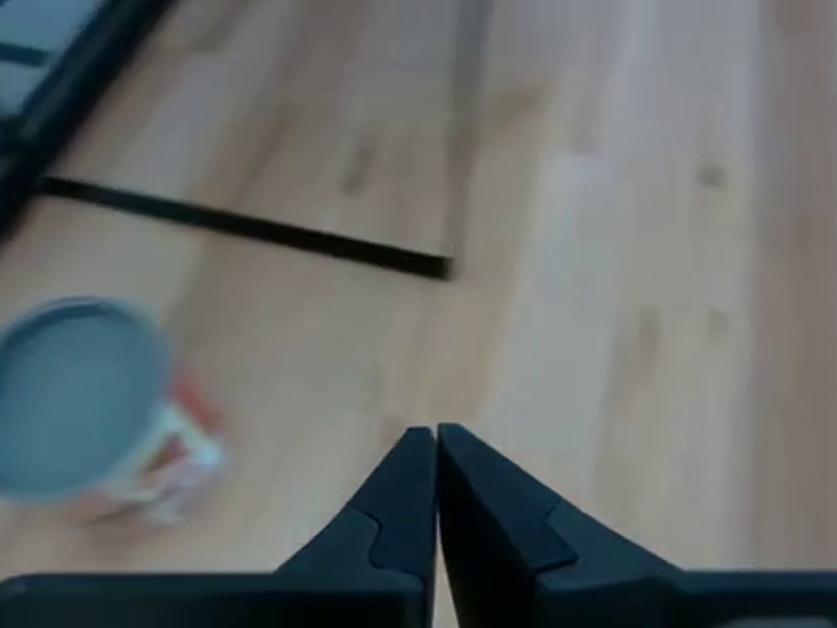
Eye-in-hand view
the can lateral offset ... left: 9.6 cm
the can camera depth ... 18.2 cm
